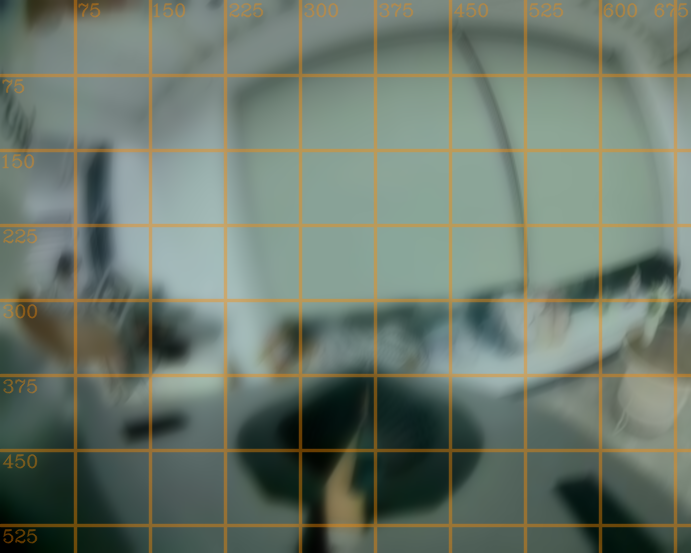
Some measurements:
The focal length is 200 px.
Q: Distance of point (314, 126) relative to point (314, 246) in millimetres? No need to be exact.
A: 793
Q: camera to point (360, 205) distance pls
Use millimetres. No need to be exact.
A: 1144
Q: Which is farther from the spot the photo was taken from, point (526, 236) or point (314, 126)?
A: point (314, 126)
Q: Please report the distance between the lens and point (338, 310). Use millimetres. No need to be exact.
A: 1337
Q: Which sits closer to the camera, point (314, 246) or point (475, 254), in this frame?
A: point (475, 254)
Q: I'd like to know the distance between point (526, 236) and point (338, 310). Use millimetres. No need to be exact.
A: 1296
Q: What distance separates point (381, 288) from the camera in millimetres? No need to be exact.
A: 1221
